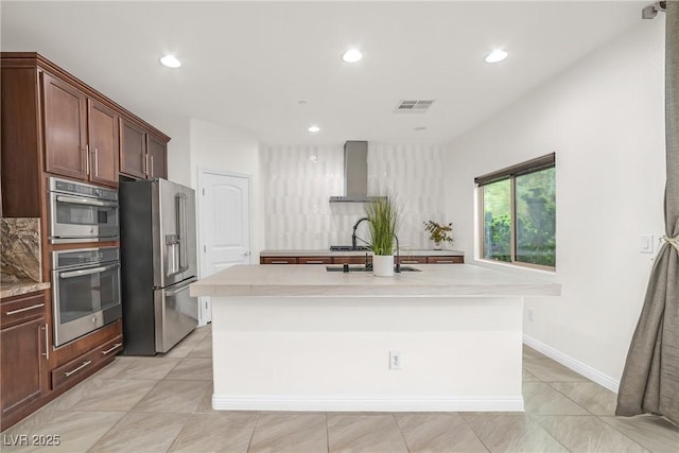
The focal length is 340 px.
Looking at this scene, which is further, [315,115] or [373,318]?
[315,115]

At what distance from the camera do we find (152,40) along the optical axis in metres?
2.31

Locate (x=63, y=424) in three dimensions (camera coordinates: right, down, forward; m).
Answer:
(-1.66, 1.19, 2.04)

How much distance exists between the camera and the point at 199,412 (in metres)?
2.16

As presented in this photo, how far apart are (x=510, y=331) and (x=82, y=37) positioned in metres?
3.39

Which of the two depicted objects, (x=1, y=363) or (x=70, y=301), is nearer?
(x=1, y=363)

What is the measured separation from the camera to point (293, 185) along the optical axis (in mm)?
5258

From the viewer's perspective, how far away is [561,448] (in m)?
1.79

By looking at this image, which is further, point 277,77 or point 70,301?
point 277,77

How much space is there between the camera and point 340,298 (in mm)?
2162

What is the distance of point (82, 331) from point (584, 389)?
3682 millimetres

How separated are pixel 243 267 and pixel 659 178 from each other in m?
2.89

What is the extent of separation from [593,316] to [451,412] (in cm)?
135

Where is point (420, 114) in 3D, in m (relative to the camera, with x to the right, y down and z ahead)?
(0.93, -1.28, 3.88)

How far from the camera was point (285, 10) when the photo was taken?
202 centimetres

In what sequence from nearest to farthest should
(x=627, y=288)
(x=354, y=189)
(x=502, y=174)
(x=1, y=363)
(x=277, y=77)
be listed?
1. (x=1, y=363)
2. (x=627, y=288)
3. (x=277, y=77)
4. (x=502, y=174)
5. (x=354, y=189)

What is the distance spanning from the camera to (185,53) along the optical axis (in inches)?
97.8

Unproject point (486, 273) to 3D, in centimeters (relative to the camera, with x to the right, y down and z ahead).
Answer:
(100, 32, 232)

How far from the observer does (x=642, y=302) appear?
2.18 metres

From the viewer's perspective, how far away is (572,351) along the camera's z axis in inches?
109

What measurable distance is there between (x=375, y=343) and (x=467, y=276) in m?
0.73

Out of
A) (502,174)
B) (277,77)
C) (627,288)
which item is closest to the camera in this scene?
(627,288)

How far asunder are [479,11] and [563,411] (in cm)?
252
